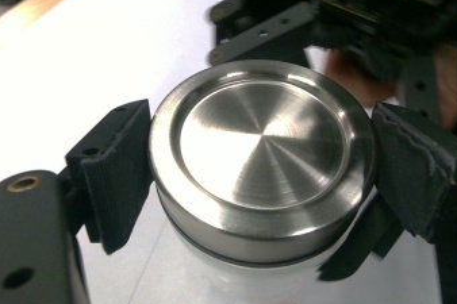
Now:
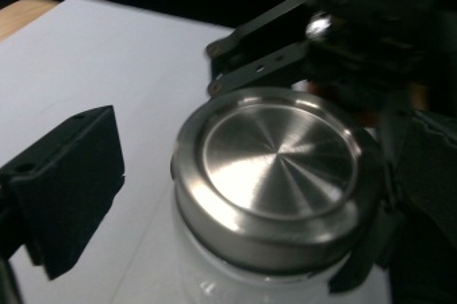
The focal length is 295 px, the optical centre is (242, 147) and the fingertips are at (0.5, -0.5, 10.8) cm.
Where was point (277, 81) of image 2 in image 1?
[287, 46]
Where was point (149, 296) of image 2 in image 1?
[174, 280]
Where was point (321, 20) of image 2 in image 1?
out of view
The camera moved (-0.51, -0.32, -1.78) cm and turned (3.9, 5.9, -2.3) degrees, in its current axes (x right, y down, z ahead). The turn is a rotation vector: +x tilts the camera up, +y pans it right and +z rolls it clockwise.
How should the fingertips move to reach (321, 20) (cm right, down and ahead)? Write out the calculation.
In image 1: out of view, so can't triangulate
Estimated depth ≈ 13.0 cm
Right of the camera = (x - centre x) * depth / focal length = (321 - 242) * 13.0 / 295 = 3.5 cm
Down from the camera = (y - centre y) * depth / focal length = (20 - 147) * 13.0 / 295 = -5.6 cm
From the fingertips = (right, down, depth) - fingertips = (3.5, -5.6, 13.0) - (0.5, -0.5, 10.8) = (3.0, -5.1, 2.2) cm
Between the fingers? no
